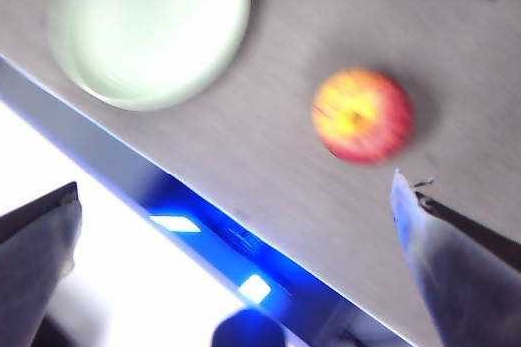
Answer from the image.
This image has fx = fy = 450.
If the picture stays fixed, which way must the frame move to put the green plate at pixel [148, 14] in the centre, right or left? Left
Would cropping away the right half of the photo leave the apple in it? No
